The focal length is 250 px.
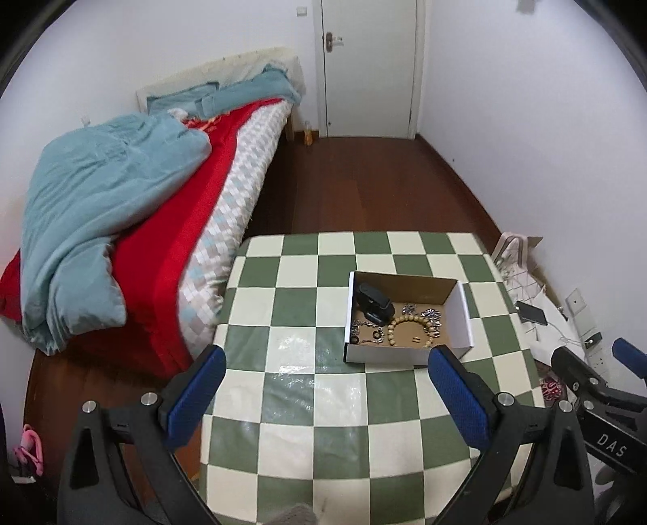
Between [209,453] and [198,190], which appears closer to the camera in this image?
[209,453]

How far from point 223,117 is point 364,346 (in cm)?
152.7

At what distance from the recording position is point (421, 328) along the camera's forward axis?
374 millimetres

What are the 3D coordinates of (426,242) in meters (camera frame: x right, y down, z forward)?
(0.219, -0.069, 0.503)

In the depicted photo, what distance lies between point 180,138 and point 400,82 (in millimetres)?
1916

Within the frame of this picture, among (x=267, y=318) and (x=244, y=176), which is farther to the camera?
(x=244, y=176)

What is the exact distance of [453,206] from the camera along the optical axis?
1333mm

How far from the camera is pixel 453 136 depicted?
1.38 m

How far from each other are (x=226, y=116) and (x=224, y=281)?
4.169 ft

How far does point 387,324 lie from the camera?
0.38 metres

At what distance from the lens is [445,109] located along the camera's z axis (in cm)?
137.2

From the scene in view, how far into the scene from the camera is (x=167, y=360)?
443mm

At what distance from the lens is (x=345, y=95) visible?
5.653 feet

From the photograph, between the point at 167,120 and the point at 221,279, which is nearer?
the point at 221,279

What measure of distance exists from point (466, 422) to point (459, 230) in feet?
4.41

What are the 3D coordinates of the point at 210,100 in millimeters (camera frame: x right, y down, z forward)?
(-863, -1296, 1367)

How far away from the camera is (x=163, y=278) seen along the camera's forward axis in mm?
394

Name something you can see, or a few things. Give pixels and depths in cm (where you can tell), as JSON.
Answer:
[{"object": "bed", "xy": [121, 210], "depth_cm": 43.5}, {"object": "wooden bead bracelet", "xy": [409, 323]}, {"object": "white door", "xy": [368, 69], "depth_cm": 151.8}, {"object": "phone", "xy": [534, 313], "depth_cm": 61.5}, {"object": "open white cardboard box", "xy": [384, 354], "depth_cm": 31.1}, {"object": "black case", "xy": [374, 303], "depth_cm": 36.1}]
